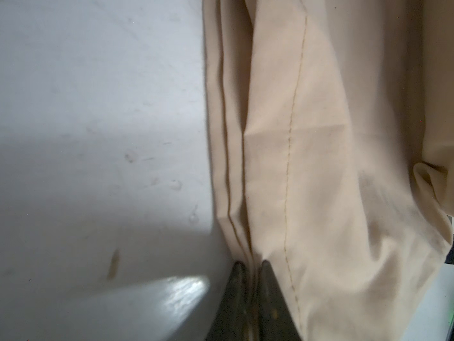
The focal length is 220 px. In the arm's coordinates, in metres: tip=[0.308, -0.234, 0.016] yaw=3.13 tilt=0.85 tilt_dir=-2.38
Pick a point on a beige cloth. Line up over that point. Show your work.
Beige cloth: pixel (338, 189)
Spot straight below the gripper: (240, 267)
Error right in the picture ≈ 0.038 m
Error up in the picture ≈ 0.032 m
Picture right, in the arm's axes = (cos(yaw), sin(yaw)) = (cos(3.13), sin(3.13)) = (-1.000, 0.012)
Picture up, in the arm's axes = (-sin(yaw), cos(yaw)) = (-0.012, -1.000)
Move = error right · picture right + error up · picture up = 0.038 · (-1.000, 0.012) + 0.032 · (-0.012, -1.000) = (-0.038, -0.032) m
Target = tip + move = (0.308, -0.234) + (-0.038, -0.032) = (0.270, -0.266) m
Length of the move = √((-0.038)² + (-0.032)²) = 0.050 m
Lined up to begin with (within 0.02 m)? 0.050 ≥ 0.02, so no
